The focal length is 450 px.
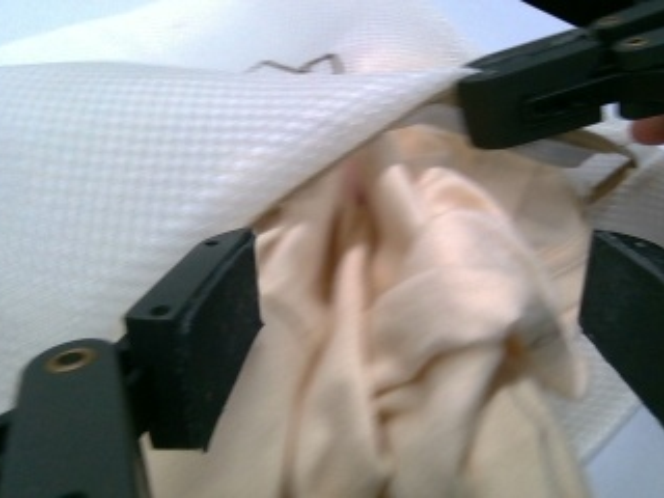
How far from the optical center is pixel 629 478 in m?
0.147

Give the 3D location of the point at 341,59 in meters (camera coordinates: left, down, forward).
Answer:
(-0.007, -0.126, 0.299)

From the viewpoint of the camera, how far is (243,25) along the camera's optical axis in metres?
0.321

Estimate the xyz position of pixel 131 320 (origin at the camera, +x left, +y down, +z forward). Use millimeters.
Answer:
(30, 11, 71)

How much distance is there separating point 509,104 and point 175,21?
0.272 m

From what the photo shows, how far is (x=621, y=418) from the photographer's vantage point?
0.512 ft

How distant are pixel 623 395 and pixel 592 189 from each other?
0.090m

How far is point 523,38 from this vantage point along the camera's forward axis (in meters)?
0.336

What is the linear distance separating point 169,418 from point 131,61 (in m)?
0.280

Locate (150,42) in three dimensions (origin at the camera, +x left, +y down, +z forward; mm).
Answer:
(118, -135, 306)

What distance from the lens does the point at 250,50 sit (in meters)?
0.304

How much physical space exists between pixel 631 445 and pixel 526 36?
0.304 m

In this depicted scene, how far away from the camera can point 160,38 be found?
309 millimetres

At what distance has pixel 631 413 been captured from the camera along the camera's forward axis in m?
0.158

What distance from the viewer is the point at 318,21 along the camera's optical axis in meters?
0.326

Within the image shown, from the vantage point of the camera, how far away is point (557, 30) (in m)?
0.348
